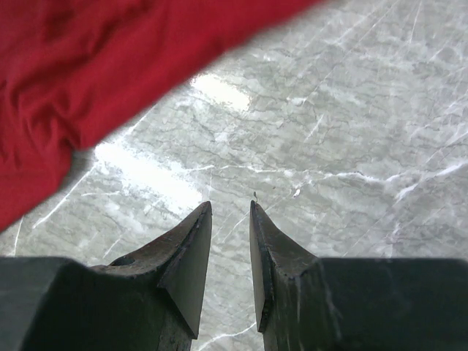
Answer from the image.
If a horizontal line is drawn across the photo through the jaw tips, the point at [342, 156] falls above it.
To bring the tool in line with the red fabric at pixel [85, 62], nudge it left.
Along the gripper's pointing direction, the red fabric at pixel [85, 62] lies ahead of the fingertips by 0.186 m.
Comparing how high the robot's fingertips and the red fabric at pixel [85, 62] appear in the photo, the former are lower.
